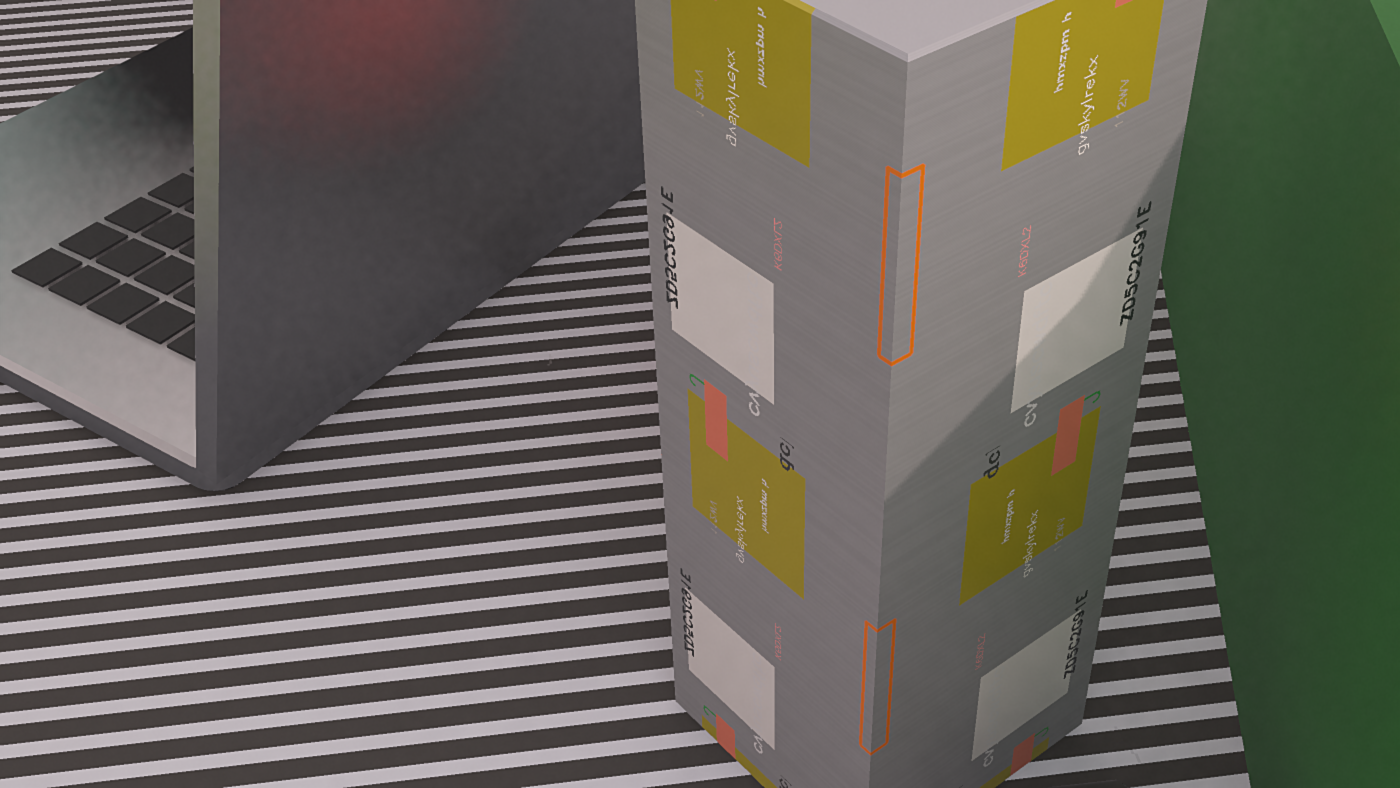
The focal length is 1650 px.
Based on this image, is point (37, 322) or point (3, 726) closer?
point (3, 726)

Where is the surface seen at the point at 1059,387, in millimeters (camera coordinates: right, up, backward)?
(68, 1, -311)

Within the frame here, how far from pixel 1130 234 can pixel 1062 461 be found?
0.164 feet

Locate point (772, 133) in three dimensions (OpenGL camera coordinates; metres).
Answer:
(0.012, 0.043, -0.273)

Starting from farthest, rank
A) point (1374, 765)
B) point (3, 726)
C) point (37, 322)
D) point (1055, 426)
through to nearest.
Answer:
point (37, 322), point (3, 726), point (1055, 426), point (1374, 765)

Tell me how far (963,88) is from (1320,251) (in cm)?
13.0

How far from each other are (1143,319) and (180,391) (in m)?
0.29

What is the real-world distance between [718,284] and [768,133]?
4.1 cm

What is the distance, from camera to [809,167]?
269mm

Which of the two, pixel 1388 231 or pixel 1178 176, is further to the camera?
pixel 1178 176

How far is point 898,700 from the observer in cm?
33.1

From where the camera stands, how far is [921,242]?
10.31 inches

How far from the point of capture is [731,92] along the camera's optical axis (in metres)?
0.28

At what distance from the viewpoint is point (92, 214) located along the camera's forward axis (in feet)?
1.87

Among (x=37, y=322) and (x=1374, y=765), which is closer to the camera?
(x=1374, y=765)

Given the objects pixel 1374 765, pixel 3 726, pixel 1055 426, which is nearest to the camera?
pixel 1374 765

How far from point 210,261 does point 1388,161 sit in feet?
0.86

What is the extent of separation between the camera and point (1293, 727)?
1.131ft

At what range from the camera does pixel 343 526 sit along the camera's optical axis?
459mm

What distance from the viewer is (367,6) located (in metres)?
0.39

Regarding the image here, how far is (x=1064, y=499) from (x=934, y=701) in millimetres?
50

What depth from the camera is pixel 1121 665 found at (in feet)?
1.35

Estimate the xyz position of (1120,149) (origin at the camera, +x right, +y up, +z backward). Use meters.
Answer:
(0.073, 0.042, -0.285)
